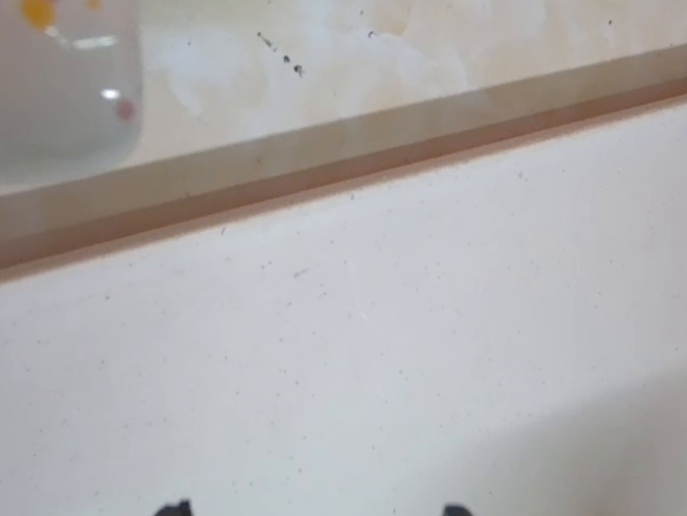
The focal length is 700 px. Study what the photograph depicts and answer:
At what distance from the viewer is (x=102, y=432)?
171mm

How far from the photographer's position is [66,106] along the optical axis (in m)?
0.056

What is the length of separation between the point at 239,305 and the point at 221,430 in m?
0.031

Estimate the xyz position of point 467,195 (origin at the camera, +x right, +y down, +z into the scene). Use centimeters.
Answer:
(3.4, -1.7, 19.4)

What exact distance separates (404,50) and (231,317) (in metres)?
0.075

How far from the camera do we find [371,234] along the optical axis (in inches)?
7.26

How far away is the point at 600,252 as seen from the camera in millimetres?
224

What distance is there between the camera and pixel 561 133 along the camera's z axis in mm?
194

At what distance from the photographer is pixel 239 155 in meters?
0.163

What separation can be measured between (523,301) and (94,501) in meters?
0.127

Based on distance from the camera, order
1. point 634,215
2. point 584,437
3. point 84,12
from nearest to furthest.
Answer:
point 84,12 < point 634,215 < point 584,437

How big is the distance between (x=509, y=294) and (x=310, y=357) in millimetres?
64

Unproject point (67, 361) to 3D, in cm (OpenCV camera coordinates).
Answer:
(-6.2, 2.0, 16.1)

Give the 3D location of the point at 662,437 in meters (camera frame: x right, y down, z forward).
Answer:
(0.114, 0.057, 0.270)

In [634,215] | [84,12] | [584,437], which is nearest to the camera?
[84,12]

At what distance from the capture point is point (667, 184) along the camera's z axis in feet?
0.745

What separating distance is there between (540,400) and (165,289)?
0.422ft

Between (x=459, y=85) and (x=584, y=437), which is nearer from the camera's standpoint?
(x=459, y=85)

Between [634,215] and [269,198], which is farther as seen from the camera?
[634,215]

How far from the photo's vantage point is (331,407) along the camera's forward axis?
7.79 inches

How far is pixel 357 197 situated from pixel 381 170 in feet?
0.033

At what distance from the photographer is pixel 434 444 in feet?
0.720
